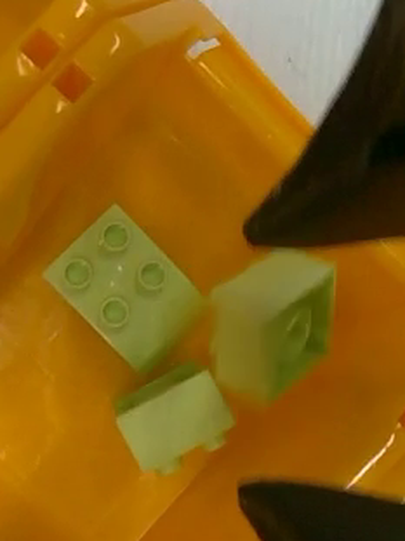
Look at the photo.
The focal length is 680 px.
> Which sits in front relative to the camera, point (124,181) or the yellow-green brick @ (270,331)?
the yellow-green brick @ (270,331)
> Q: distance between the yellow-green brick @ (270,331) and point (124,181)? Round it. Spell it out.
eight centimetres
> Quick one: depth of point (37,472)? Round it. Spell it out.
twenty-two centimetres
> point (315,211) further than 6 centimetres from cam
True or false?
true
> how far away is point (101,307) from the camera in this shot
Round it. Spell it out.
twenty centimetres
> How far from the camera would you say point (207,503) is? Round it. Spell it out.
twenty-one centimetres
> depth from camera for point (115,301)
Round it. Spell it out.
twenty-one centimetres
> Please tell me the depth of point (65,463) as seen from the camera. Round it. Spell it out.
twenty-two centimetres
